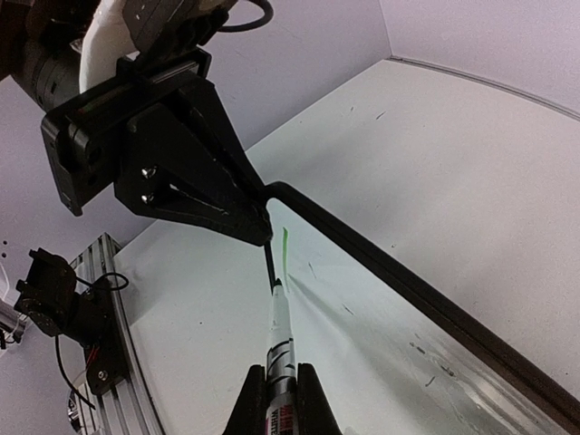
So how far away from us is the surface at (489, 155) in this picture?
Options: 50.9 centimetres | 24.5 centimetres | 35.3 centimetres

35.3 centimetres

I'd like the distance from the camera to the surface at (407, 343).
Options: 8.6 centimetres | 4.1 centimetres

8.6 centimetres

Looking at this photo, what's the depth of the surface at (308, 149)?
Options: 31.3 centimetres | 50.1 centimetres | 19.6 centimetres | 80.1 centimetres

50.1 centimetres

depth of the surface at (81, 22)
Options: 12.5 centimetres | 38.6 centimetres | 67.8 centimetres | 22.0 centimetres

12.5 centimetres

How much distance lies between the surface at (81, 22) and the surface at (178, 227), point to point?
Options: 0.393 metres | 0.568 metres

0.393 metres

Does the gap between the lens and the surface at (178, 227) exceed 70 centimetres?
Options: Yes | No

No

